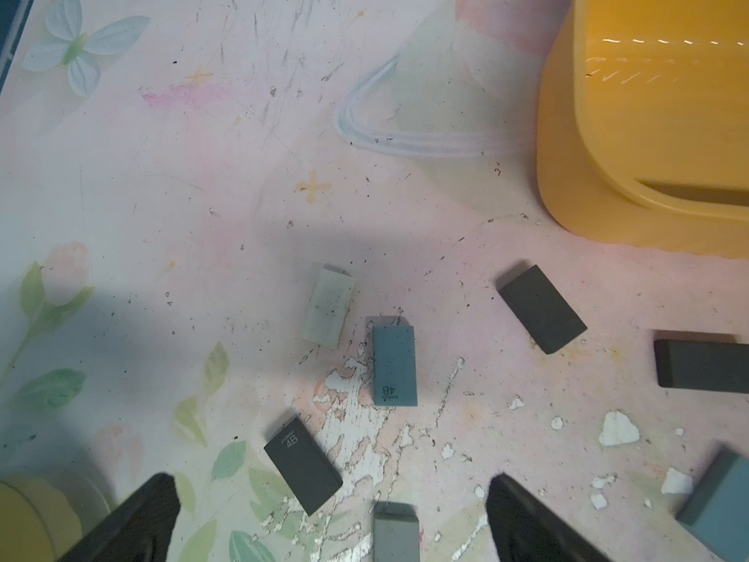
sideways move to the black eraser at <553, 324>	right: 12.6 cm
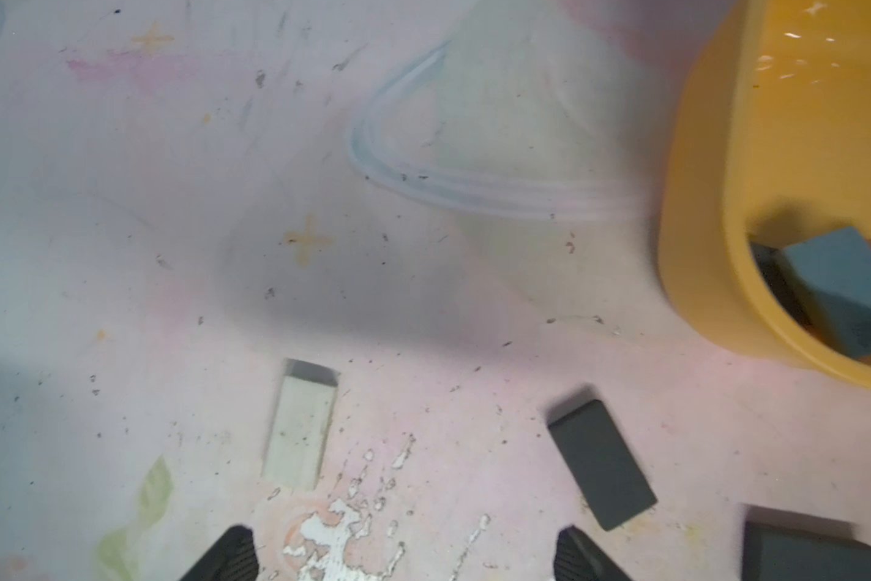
sideways move to the blue eraser at <867, 320>	right: 16.6 cm
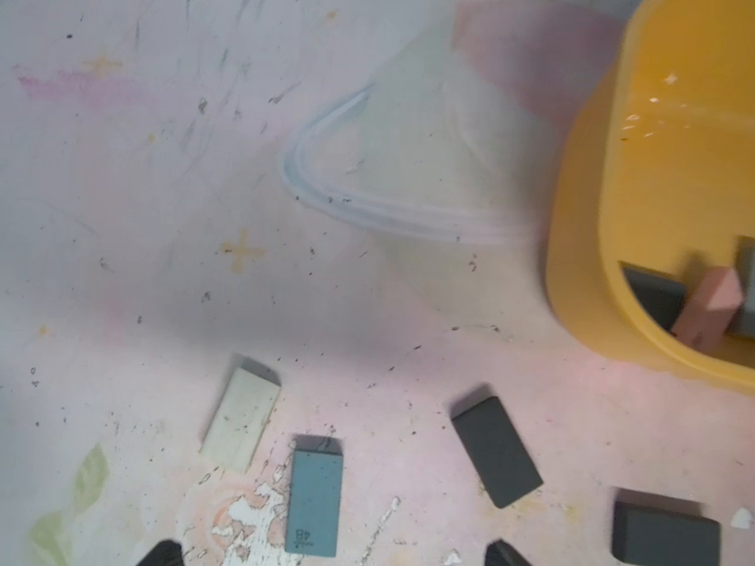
sideways move to the dark grey eraser at <667, 540>	right: 15.5 cm
